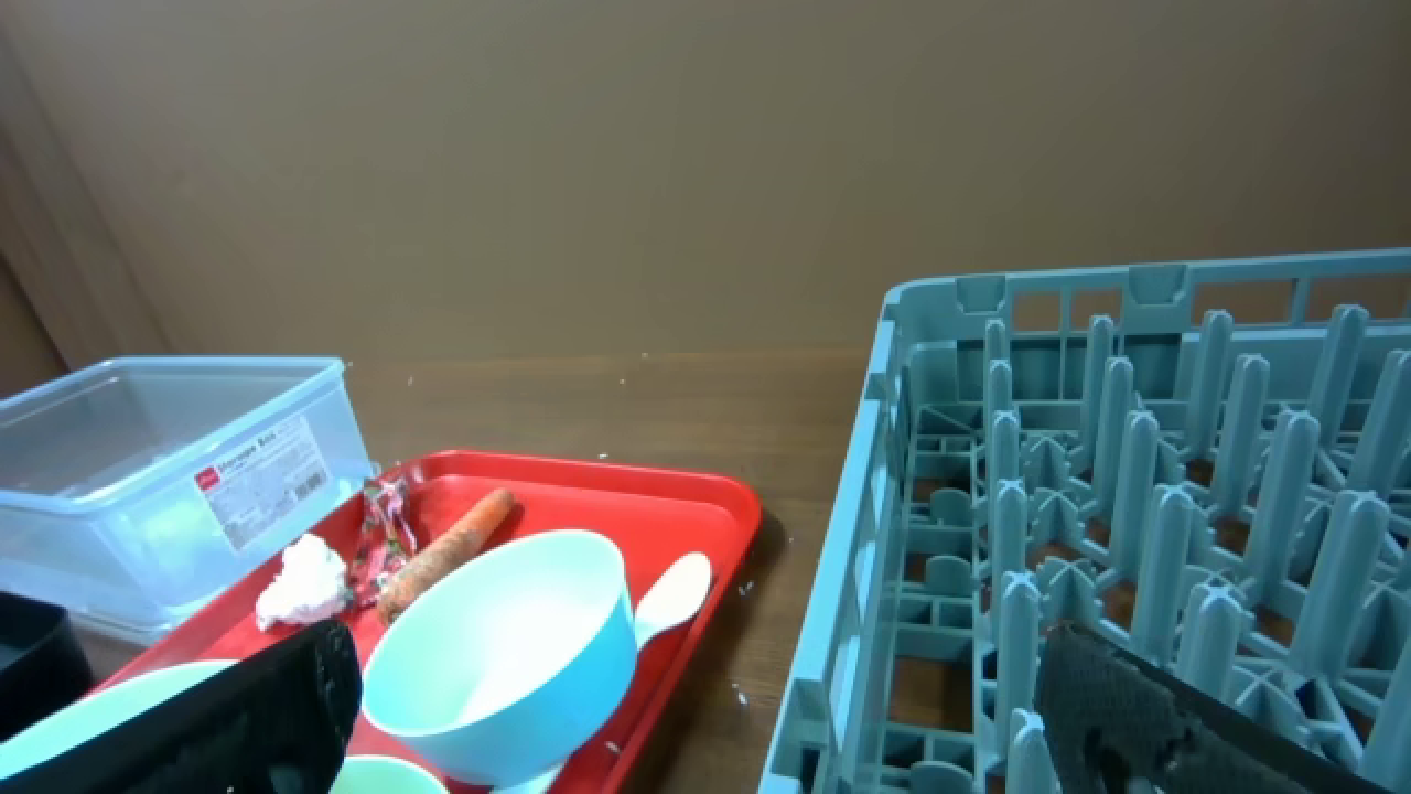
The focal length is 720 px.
<question>Please work out how wide the light blue bowl at (501, 664) is. Tell me briefly.</question>
<answer>Roughly 4.2 inches.</answer>
<question>Give me the depth of the light blue bowl at (501, 664). Tell me briefly.</question>
<answer>Close to 13.5 inches.</answer>
<question>Tell me how far into the scene the orange carrot at (464, 539) sits, measured from the camera. Answer in a sentence.</question>
<answer>It's 16.4 inches away.</answer>
